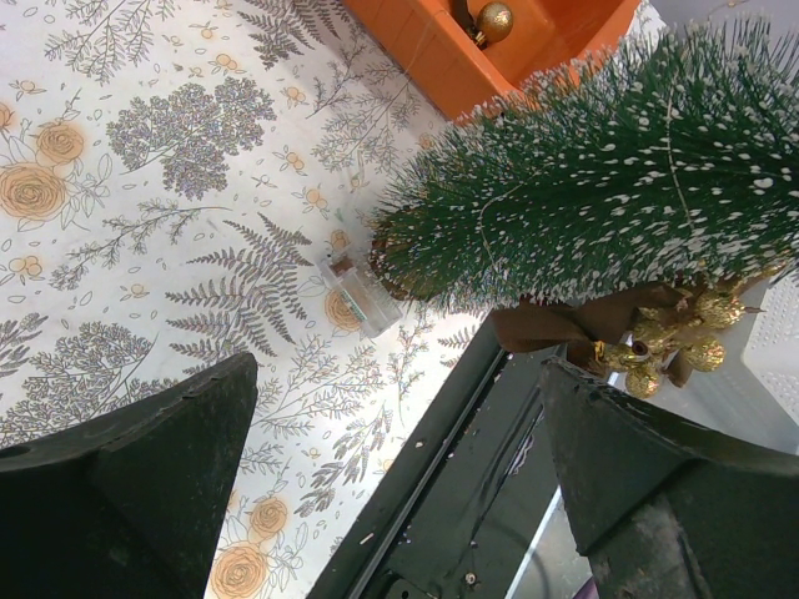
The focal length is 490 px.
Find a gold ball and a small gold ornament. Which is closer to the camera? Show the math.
Gold ball: pixel (705, 355), depth ≈ 17.9 cm
Small gold ornament: pixel (642, 383), depth ≈ 20.6 cm
Comparison: 17.9 < 20.6
Closer to the camera: gold ball
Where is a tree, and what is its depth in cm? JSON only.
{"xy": [651, 171], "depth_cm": 13.7}
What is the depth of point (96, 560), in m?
0.073
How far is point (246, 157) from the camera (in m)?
0.396
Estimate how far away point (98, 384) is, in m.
0.329
